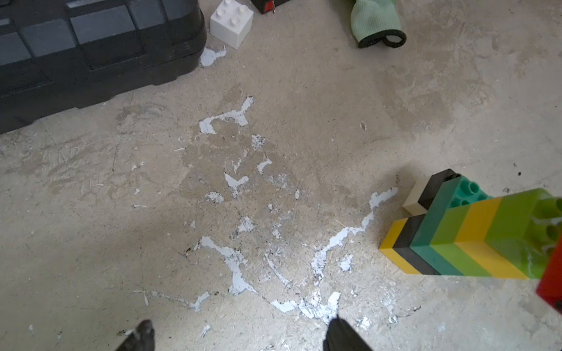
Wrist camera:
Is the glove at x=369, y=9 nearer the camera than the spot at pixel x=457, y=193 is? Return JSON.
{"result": false}
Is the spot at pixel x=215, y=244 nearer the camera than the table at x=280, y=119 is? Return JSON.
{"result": true}
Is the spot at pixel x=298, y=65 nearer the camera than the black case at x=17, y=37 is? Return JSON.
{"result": false}
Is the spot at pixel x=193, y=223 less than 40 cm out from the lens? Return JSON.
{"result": true}
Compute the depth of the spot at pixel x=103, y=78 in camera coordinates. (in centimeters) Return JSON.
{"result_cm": 17.9}
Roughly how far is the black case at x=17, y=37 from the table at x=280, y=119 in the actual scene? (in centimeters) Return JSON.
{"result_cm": 19.9}
